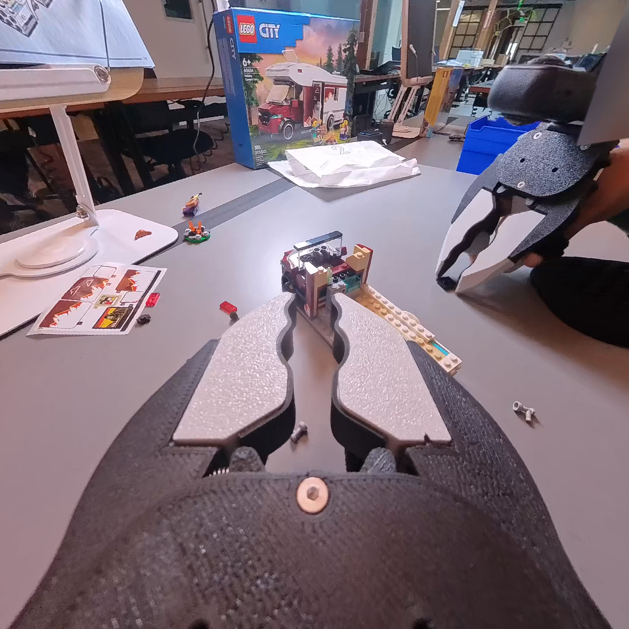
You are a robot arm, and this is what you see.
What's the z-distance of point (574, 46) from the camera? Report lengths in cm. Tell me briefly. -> The camera is separated from point (574, 46) by 456.8 cm.
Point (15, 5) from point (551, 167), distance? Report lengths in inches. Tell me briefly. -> The distance from point (15, 5) to point (551, 167) is 16.9 in.
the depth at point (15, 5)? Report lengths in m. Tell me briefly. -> The depth of point (15, 5) is 0.195 m.
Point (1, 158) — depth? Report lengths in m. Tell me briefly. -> Point (1, 158) is at a depth of 1.504 m.
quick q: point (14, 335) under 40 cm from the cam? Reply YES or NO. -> YES.
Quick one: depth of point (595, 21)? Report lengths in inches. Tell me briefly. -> Seen from the camera, point (595, 21) lies at a depth of 173.8 in.
